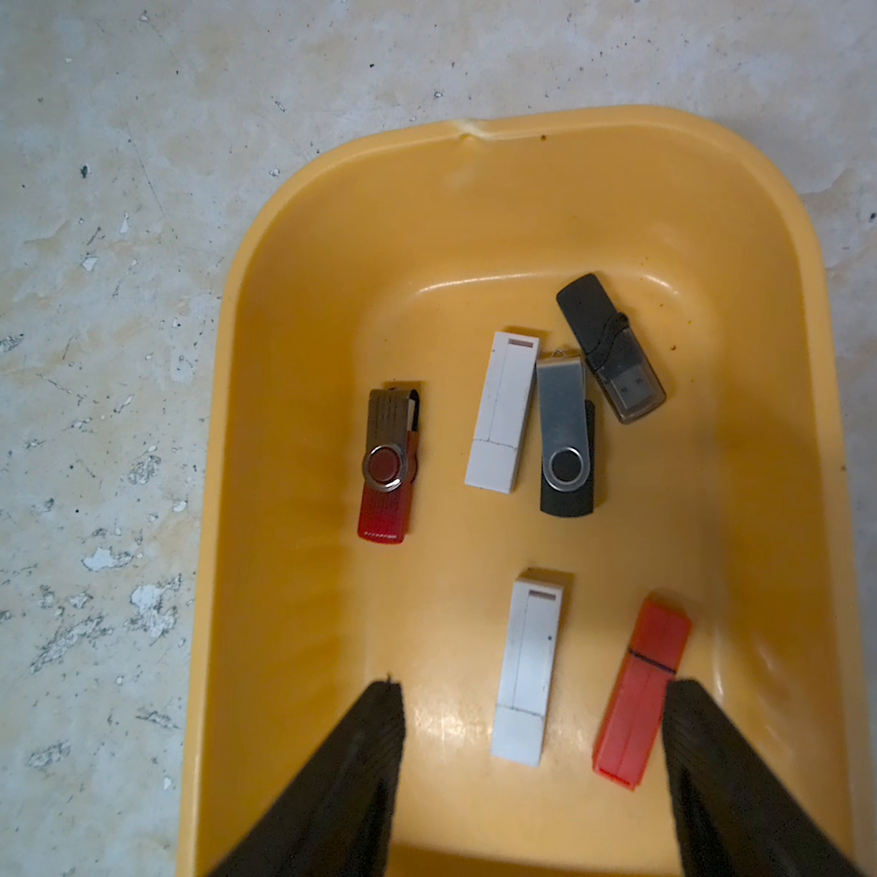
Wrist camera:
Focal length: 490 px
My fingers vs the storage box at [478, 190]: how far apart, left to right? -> It comes to 1.5 centimetres to the left.
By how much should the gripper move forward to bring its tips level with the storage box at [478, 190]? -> Around 11.1 centimetres forward.
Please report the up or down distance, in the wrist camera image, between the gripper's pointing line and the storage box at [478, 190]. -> About 8.2 centimetres up.
